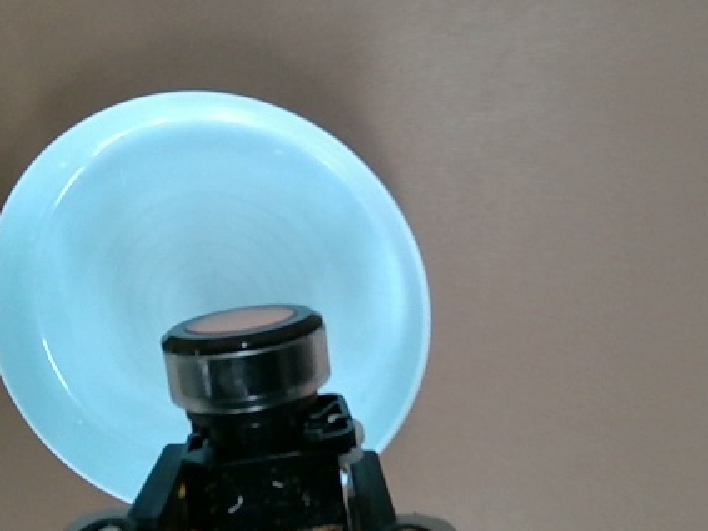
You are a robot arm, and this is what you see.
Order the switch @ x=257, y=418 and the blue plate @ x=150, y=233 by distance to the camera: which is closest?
Should be the switch.
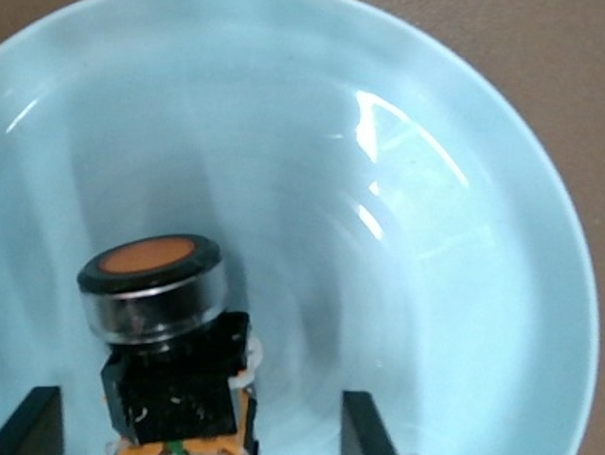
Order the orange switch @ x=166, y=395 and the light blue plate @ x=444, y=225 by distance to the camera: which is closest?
Should be the orange switch.
